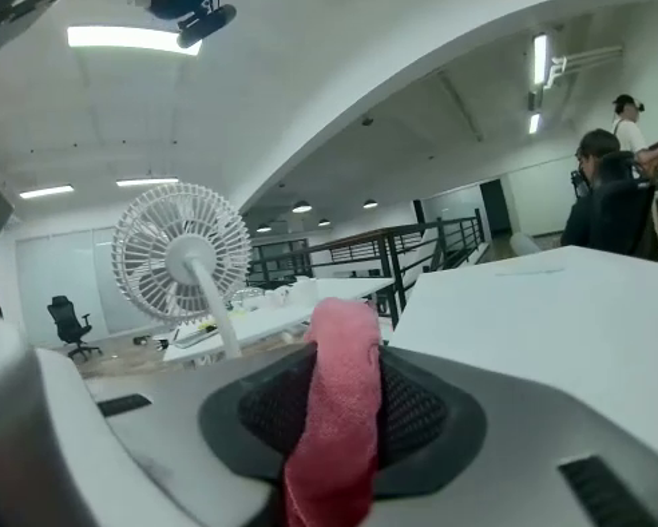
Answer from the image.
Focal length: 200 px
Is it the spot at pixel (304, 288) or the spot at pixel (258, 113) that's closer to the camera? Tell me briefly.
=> The closer one is the spot at pixel (304, 288).
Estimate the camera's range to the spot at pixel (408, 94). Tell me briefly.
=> Approximately 2.54 metres.
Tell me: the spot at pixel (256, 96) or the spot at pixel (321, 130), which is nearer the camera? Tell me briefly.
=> the spot at pixel (321, 130)
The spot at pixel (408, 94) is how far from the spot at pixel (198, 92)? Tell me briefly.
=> Looks like 3.43 metres.
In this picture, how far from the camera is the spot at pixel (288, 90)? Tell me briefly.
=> Looks like 2.02 metres.
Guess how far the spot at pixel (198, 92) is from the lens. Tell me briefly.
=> The spot at pixel (198, 92) sits about 2.14 metres away.
